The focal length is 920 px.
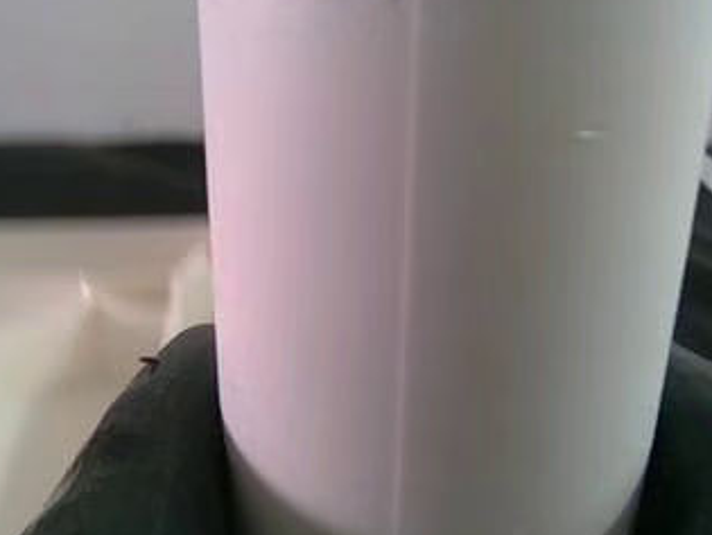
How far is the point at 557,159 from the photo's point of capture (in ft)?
0.183

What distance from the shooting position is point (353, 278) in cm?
5.8

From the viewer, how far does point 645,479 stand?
6.9 cm

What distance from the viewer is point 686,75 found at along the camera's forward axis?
5.8 cm

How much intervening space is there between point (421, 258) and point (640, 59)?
1.8cm

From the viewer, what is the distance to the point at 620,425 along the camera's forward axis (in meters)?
0.063

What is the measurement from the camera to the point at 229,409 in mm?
69

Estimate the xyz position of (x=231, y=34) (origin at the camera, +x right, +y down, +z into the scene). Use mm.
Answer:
(-8, -15, 61)

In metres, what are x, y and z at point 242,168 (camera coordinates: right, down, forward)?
(-0.008, -0.007, 0.062)

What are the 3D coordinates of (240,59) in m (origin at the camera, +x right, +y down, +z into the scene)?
(-0.008, -0.014, 0.060)

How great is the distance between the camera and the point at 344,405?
0.061m

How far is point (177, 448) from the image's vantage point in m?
0.066

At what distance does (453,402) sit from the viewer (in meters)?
0.059

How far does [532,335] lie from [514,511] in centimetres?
1.3
